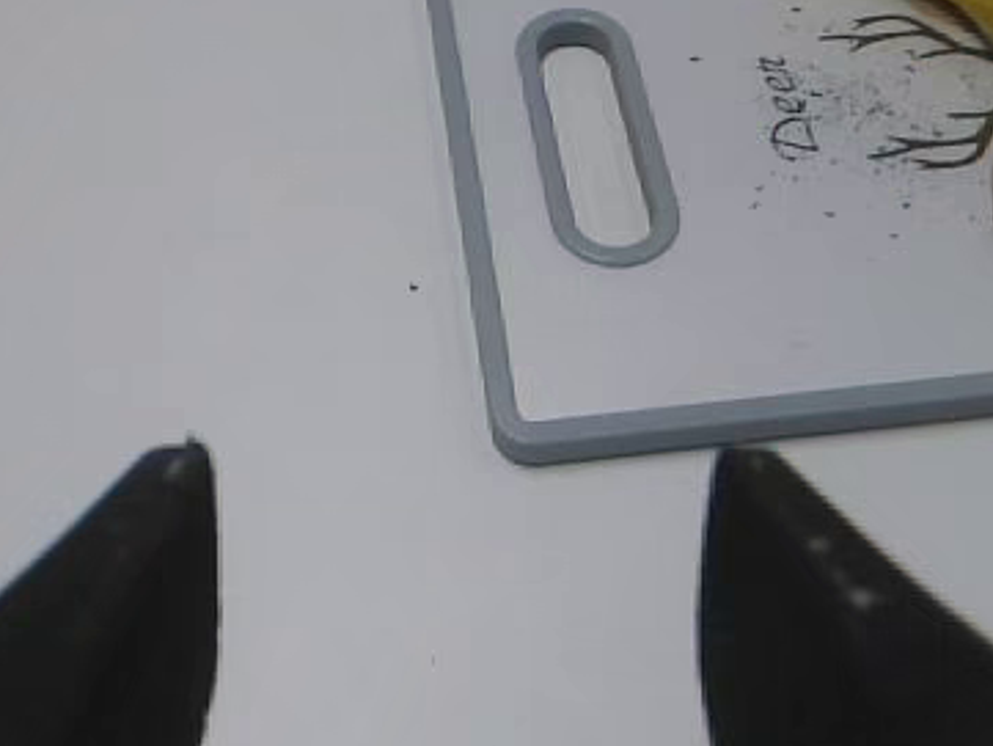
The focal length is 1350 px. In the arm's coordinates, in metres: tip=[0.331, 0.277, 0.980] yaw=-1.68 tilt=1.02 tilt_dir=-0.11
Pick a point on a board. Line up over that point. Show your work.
Board: at (510, 262)
Where the gripper would land: below the picture
Gap right in the picture ≈ 0.020 m
Gap up in the picture ≈ 0.189 m
Picture right, in the arm's axes = (cos(yaw), sin(yaw)) = (cos(-1.68), sin(-1.68)) = (-0.109, -0.994)
Picture up, in the arm's axes = (-sin(yaw), cos(yaw)) = (0.994, -0.109)
Move = gap right × picture right + gap up × picture up = 0.020 × (-0.109, -0.994) + 0.189 × (0.994, -0.109) = (0.186, -0.040) m
Goal = tip + move = (0.331, 0.277) + (0.186, -0.040) = (0.517, 0.237) m
Length of the move = √(0.186² + (-0.040)²) = 0.190 m
Lined up to begin with (within 0.02 m)? 0.190 ≥ 0.02, so no
